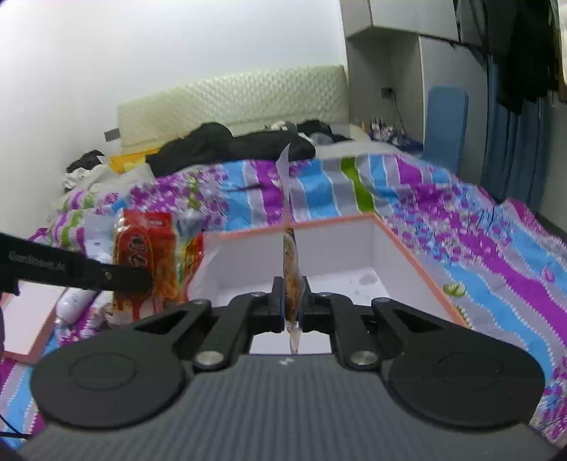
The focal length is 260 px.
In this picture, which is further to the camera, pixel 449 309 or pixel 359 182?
pixel 359 182

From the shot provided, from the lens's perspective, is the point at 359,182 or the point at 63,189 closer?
the point at 359,182

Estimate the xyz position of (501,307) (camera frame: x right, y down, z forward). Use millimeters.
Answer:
(361, 149, 317)

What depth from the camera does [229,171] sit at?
30.22 inches

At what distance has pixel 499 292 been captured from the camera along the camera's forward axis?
0.347m

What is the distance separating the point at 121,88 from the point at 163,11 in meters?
0.738

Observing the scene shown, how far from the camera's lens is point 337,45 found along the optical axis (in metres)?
1.746

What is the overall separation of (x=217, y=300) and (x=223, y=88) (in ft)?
5.739

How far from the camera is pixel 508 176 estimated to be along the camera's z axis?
1.556 metres

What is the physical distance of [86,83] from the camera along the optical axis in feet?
5.102

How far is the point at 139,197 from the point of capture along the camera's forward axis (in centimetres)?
72.1

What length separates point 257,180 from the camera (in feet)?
2.417

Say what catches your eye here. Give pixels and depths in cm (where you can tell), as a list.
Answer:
- pink box lid (25, 326)
- clear snack bag (291, 262)
- white bottle (71, 304): 39.1 cm

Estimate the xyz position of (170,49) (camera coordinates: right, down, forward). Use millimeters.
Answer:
(-926, -1338, 1602)

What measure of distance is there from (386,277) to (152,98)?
6.692 ft

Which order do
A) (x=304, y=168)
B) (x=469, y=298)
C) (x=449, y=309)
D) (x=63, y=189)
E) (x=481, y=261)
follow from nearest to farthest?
(x=449, y=309) < (x=469, y=298) < (x=481, y=261) < (x=304, y=168) < (x=63, y=189)

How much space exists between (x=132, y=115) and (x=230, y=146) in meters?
1.418

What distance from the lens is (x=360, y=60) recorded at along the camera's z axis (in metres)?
1.758
